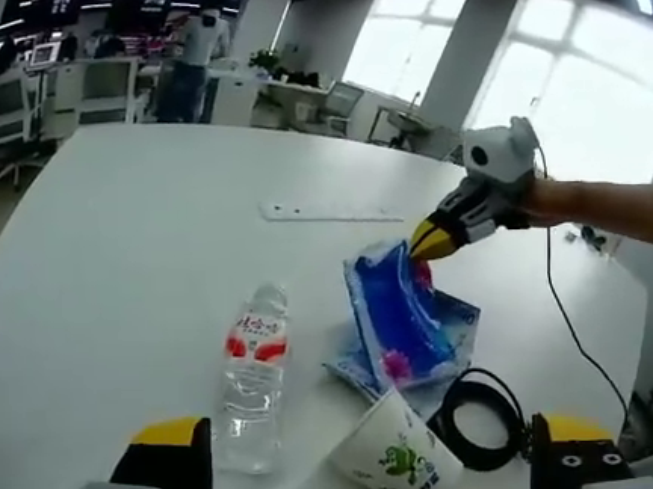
If a second camera were placed far out along the first camera's view direction, facing back at it, which object would it see as closer, the paper cup or the blue plastic packet at (408, 347)?
A) the paper cup
B) the blue plastic packet
B
Would a stick that only spans the distance from the camera to the paper cup be long enough to touch the blue plastic packet at (408, 347) from the camera?
A) yes
B) no
B
